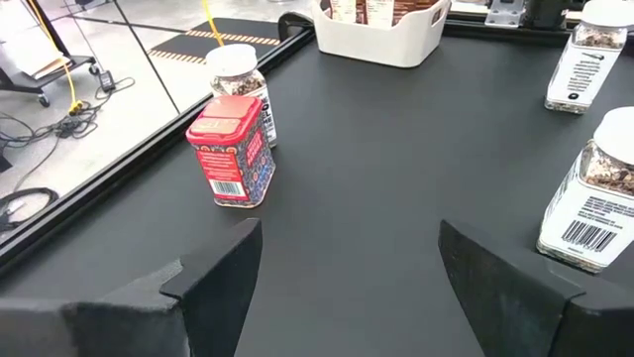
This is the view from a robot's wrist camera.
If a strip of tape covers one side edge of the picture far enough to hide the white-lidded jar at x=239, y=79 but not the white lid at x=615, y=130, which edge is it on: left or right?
left
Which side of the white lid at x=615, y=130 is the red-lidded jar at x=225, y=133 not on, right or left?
right
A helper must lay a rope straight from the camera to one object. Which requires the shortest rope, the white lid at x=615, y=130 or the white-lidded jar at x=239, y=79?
the white lid
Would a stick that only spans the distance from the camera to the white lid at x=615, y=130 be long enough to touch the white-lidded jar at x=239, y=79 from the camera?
no
